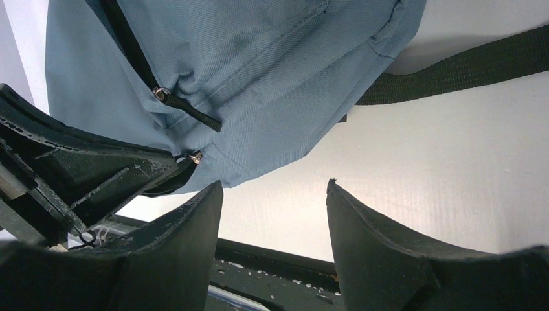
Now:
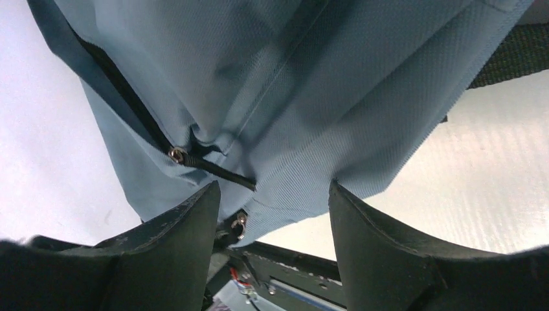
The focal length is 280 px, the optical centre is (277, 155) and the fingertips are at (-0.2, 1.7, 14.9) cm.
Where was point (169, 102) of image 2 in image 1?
[170, 53]
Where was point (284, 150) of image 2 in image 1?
[254, 104]
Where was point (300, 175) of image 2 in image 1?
[254, 128]
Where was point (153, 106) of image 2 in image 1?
[150, 53]
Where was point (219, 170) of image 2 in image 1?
[194, 112]
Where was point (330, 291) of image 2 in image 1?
[226, 276]
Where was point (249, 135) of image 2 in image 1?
[225, 93]
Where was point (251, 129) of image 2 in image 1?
[228, 89]
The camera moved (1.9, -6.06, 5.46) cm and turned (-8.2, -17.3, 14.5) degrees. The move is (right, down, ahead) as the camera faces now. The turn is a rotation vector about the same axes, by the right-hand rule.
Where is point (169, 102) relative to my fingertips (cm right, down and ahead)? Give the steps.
In image 1: (170, 53)
Lens distortion: small
Corrected for the turn = (170, 53) rotated by (8.2, 17.3, -14.5) degrees = (229, 35)
Shift in y = 35 − 102 = -67 px
Pixels from centre = 35 − 155 = -120 px
Depth = (focal length × move down − pixels from centre × move ahead) ÷ shift = (280 × (-6.06) − (-120) × 5.46) ÷ (-67) = (-1696.8 − (-655.2)) ÷ (-67) = -1041.6 ÷ (-67) = 15.5 cm
Right of the camera = (x − centre x) × depth ÷ focal length = (169 − 277) × 15.5 ÷ 280 = -6.0 cm
Down from the camera = (y − centre y) × depth ÷ focal length = (102 − 155) × 15.5 ÷ 280 = -2.9 cm
From the fingertips = (right, down, depth) − fingertips = (-6.0, -2.9, 15.5) − (-0.2, 1.7, 14.9) = (-5.8, -4.6, 0.6) cm
Between the fingers? no
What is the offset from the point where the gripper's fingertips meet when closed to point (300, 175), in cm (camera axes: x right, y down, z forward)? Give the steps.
In image 1: (254, 128)
Lens distortion: small
Corrected for the turn = (254, 128) rotated by (8.2, 17.3, -14.5) degrees = (328, 82)
Shift in y = 82 − 175 = -93 px
Pixels from centre = 82 − 155 = -73 px
Depth = (focal length × move down − pixels from centre × move ahead) ÷ shift = (280 × (-6.06) − (-73) × 5.46) ÷ (-93) = (-1696.8 − (-398.58)) ÷ (-93) = -1298.22 ÷ (-93) = 14.0 cm
Right of the camera = (x − centre x) × depth ÷ focal length = (300 − 277) × 14.0 ÷ 280 = 1.1 cm
Down from the camera = (y − centre y) × depth ÷ focal length = (175 − 155) × 14.0 ÷ 280 = 1.0 cm
From the fingertips = (right, down, depth) − fingertips = (1.1, 1.0, 14.0) − (-0.2, 1.7, 14.9) = (1.3, -0.7, -0.9) cm
Between the fingers? maybe
